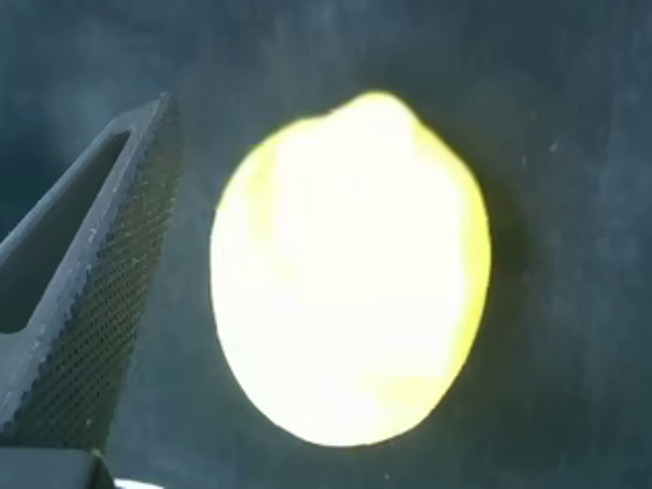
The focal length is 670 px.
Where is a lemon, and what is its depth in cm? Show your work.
Location: (351, 277)
Edge pixels: (350, 102), (350, 444)
Size in the image = 444 - 102 = 342 px
Actual size ≈ 7.5 cm
Depth = focal length · actual size / size in the image = 670 · 7.5 / 342 = 14.7 cm
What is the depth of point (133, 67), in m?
0.183
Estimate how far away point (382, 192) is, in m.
0.140
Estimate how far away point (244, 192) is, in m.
0.143
